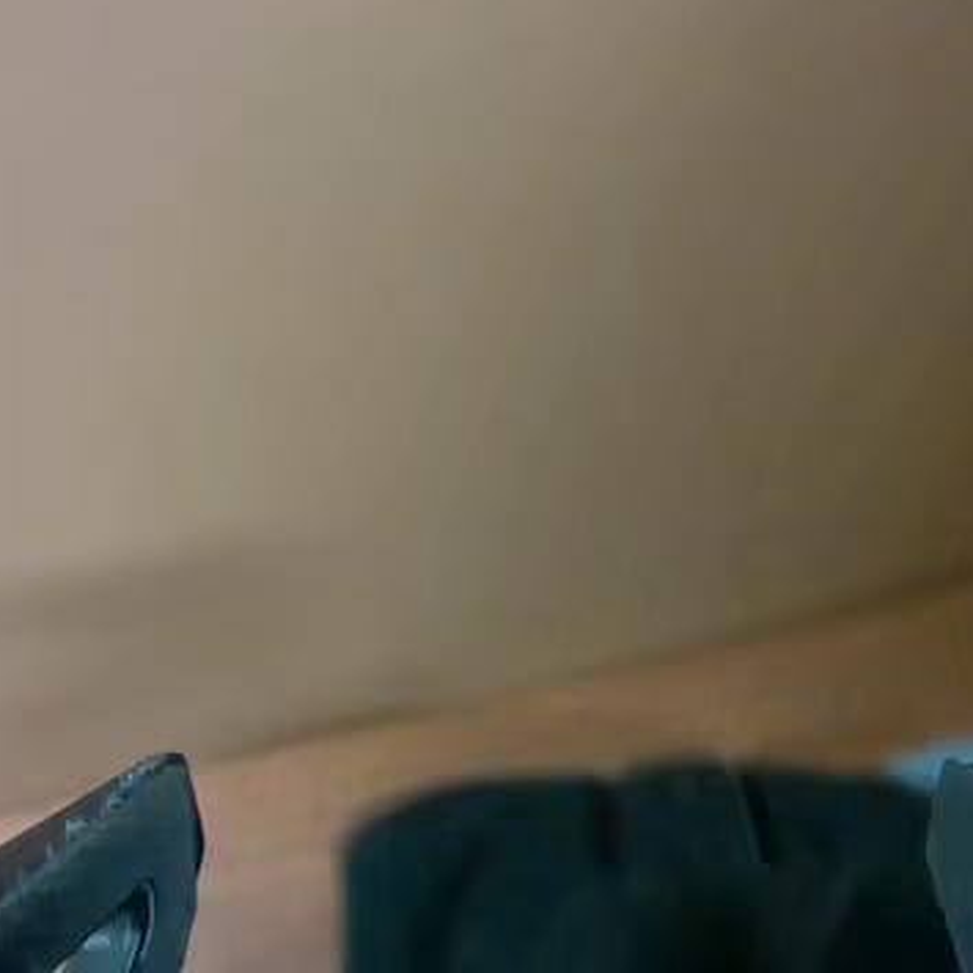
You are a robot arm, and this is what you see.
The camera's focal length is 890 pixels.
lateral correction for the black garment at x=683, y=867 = right
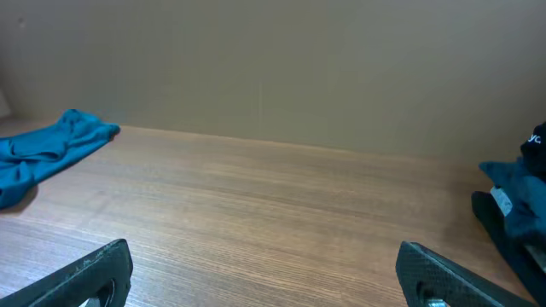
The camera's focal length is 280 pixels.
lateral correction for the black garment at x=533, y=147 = right
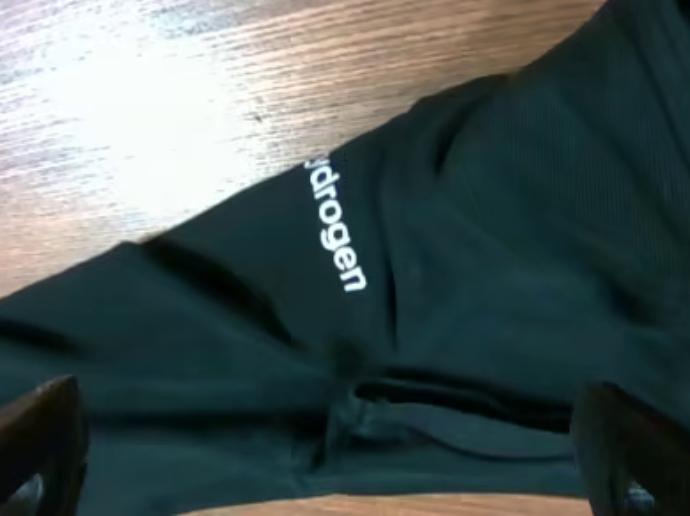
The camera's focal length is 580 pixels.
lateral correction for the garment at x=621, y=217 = right
